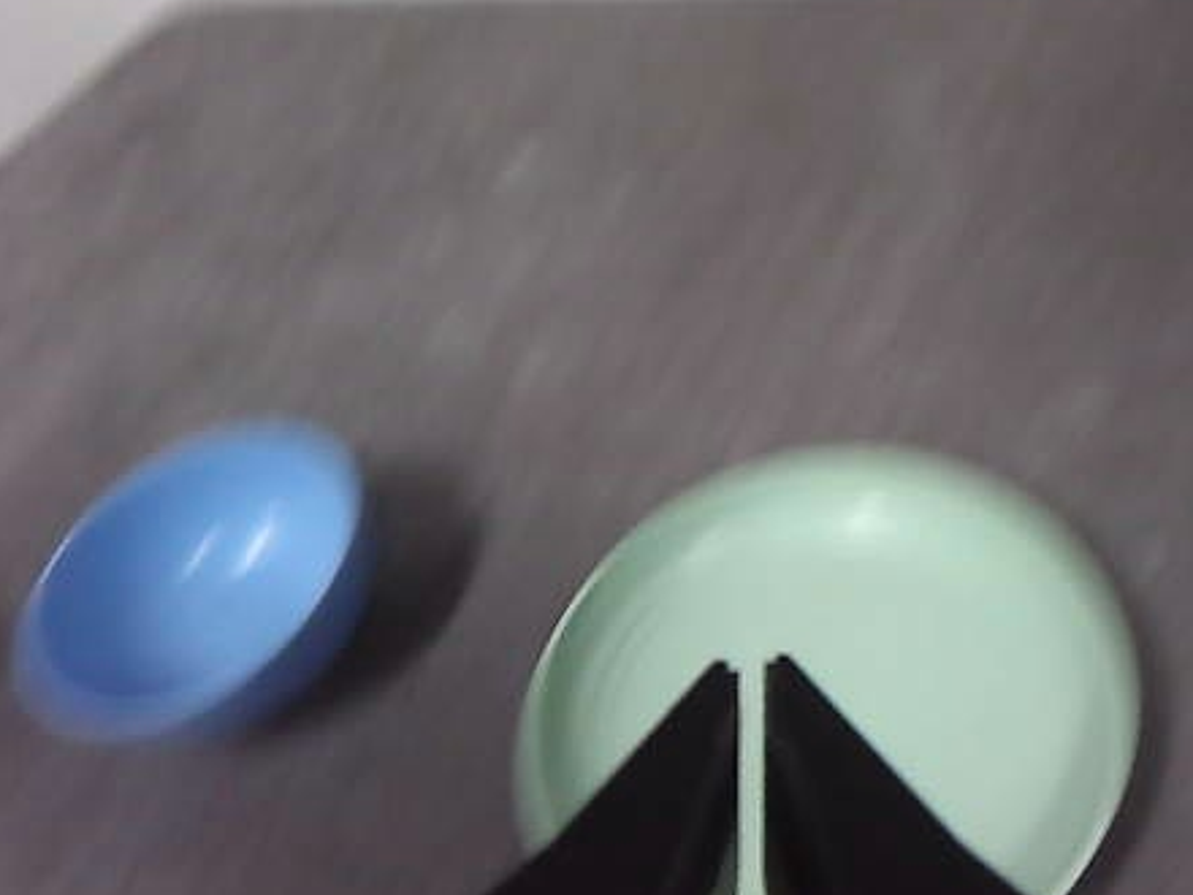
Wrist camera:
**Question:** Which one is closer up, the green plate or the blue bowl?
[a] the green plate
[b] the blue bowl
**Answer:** [a] the green plate

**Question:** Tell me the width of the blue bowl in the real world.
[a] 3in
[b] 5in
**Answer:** [b] 5in

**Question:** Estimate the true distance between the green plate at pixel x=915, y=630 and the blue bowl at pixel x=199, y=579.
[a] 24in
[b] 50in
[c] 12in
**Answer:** [c] 12in

